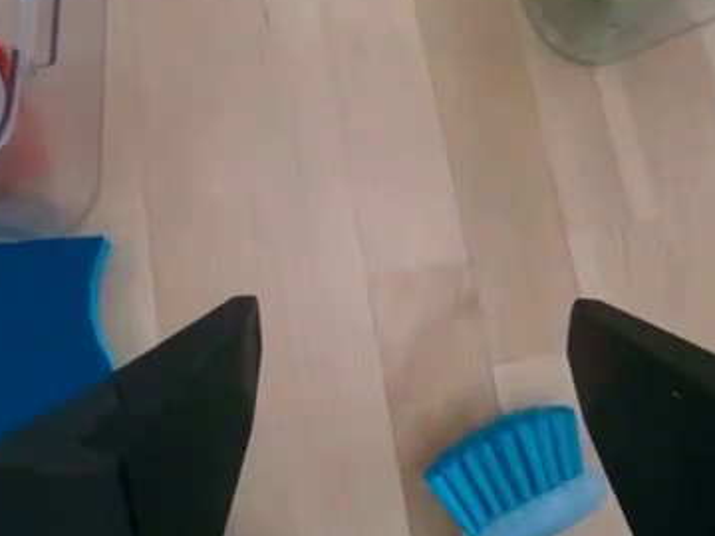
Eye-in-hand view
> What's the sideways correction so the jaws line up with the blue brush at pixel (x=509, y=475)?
Right 52 millimetres
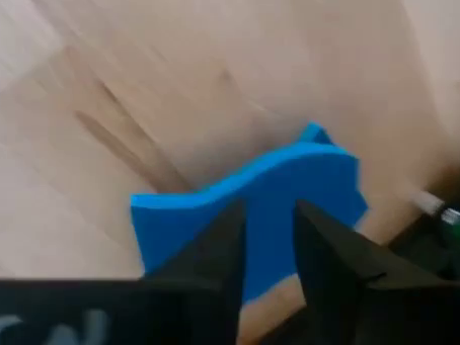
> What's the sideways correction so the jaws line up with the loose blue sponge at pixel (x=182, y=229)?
Left 36 millimetres
